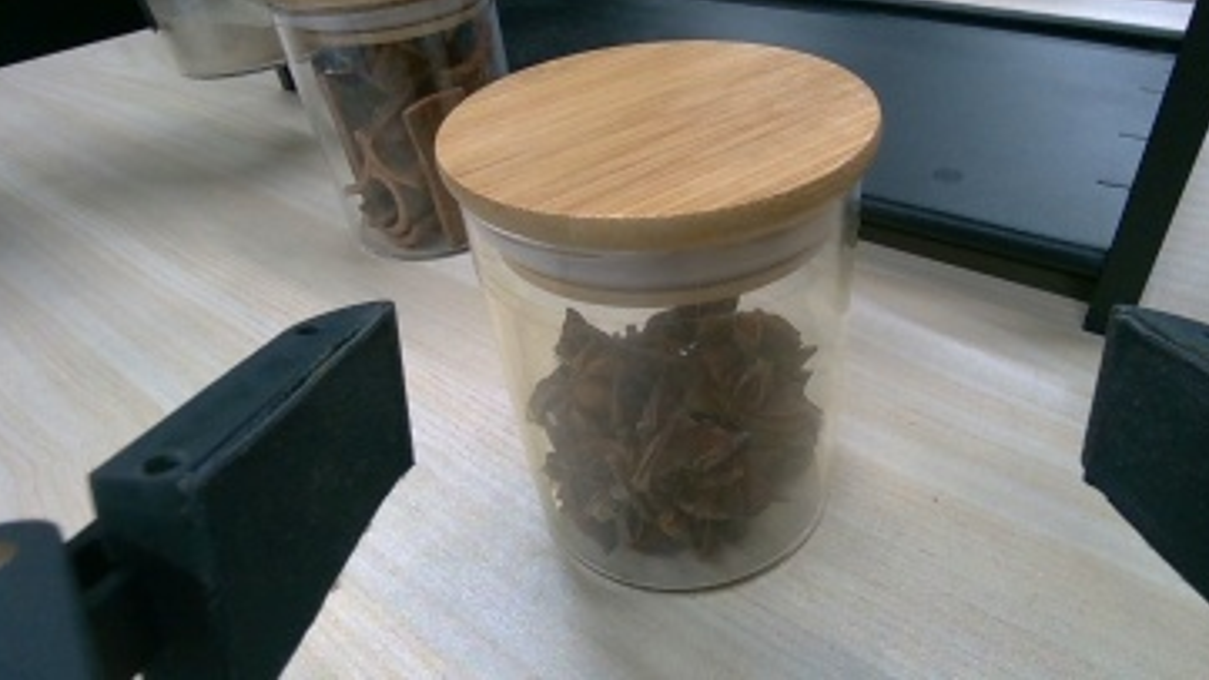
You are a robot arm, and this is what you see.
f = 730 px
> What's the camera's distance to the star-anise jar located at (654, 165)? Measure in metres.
0.10
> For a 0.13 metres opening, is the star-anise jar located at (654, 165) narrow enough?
Yes
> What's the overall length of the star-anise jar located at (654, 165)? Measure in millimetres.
101
